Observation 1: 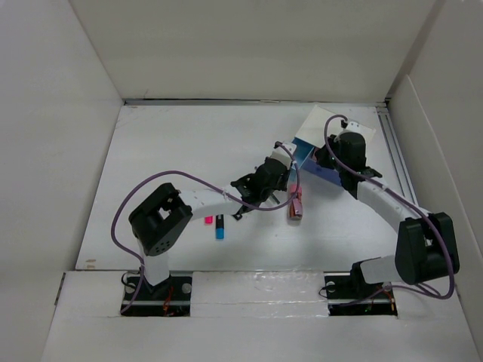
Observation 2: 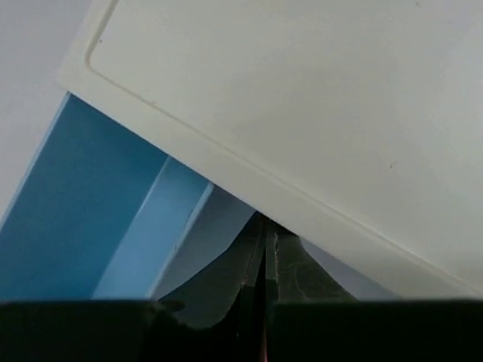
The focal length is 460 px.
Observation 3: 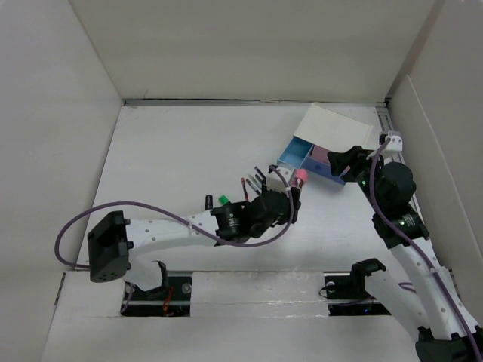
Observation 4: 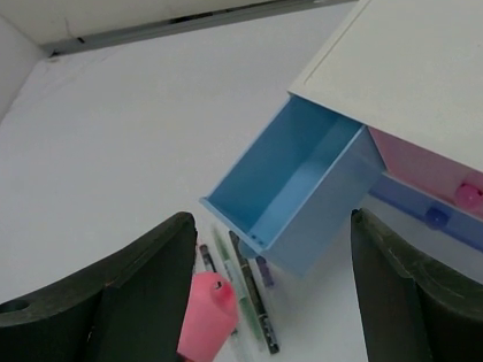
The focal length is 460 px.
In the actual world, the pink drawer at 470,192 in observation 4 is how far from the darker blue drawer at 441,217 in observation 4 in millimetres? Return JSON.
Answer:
{"estimate_mm": 97}
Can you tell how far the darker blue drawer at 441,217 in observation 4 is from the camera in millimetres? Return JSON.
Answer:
{"estimate_mm": 371}
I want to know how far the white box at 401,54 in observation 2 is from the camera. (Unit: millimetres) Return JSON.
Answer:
{"estimate_mm": 110}
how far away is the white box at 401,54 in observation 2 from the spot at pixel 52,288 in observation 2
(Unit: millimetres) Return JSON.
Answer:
{"estimate_mm": 191}
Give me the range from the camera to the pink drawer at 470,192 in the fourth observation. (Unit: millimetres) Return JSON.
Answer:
{"estimate_mm": 279}
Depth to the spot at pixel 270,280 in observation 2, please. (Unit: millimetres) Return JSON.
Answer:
{"estimate_mm": 89}
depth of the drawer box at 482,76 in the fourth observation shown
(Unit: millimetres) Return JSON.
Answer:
{"estimate_mm": 281}
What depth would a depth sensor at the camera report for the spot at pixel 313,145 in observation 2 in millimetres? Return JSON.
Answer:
{"estimate_mm": 118}
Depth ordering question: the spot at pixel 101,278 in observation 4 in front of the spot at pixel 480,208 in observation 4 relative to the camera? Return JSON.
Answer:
{"estimate": true}
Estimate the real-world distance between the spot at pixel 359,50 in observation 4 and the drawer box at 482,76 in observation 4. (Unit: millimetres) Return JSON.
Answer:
{"estimate_mm": 97}
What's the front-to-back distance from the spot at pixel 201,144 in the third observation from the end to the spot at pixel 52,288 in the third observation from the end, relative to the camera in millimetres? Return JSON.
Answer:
{"estimate_mm": 92}
